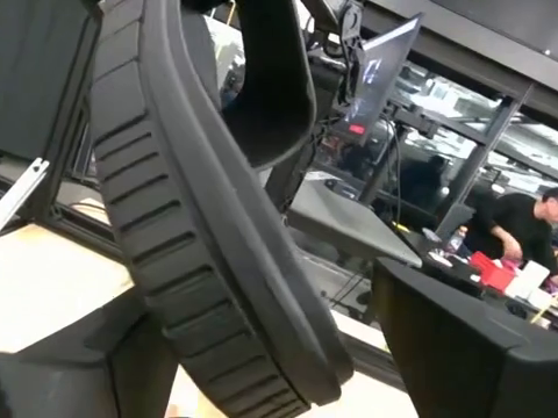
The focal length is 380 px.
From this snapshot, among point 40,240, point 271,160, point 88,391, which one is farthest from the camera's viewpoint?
point 40,240

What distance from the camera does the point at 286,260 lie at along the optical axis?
6.9 cm

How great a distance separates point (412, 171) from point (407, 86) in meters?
0.772

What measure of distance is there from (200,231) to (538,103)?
406.0 cm

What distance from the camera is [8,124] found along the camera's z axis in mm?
2679

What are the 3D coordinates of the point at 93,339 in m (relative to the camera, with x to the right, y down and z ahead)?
(-0.031, 0.022, 0.059)

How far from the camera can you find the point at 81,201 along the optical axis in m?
0.739

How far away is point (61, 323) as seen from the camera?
0.436 m

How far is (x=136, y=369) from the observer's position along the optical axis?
0.216 feet

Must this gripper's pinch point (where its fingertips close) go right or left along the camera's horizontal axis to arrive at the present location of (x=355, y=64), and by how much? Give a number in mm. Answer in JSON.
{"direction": "right", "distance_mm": 96}

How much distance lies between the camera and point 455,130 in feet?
11.638

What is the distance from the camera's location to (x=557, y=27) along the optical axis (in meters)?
3.154

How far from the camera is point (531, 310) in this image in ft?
7.868

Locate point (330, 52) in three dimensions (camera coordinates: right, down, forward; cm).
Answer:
(6.7, -20.8, 50.6)

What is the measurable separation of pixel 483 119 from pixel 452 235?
4.079 ft

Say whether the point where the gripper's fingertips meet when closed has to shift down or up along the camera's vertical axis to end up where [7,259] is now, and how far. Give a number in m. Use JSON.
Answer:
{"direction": "down", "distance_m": 0.051}

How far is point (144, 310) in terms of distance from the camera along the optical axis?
71mm

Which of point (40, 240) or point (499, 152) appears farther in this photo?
point (499, 152)

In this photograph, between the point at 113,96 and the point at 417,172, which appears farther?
the point at 417,172

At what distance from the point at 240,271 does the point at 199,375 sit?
2.1cm

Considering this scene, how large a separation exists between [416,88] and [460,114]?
18.11 inches

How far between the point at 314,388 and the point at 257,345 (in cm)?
1.6

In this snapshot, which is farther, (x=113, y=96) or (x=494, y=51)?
(x=494, y=51)

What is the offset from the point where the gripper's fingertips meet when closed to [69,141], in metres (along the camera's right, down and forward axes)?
(-0.333, -0.126, 0.458)

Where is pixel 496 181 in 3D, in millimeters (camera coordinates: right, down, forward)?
(1985, -250, 3593)

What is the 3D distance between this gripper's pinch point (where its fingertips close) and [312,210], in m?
0.901

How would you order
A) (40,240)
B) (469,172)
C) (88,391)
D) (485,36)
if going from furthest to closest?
(469,172) > (485,36) > (40,240) > (88,391)
